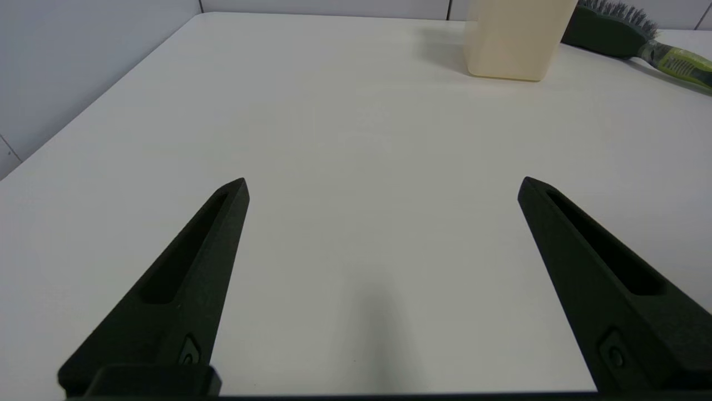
Operator: I want to know how far the surface at [568, 277] is from the camera.
Robot: 94 millimetres
Operator: What's the z-distance of the surface at [454, 127] from the camera?
Robot: 342 millimetres
Operator: Which one is deeper in the image, the surface at [421, 244] or the surface at [644, 121]?
Robot: the surface at [644, 121]
Operator: Which is at a greater distance from the camera, the surface at [73, 138] or the surface at [187, 280]?
Robot: the surface at [73, 138]
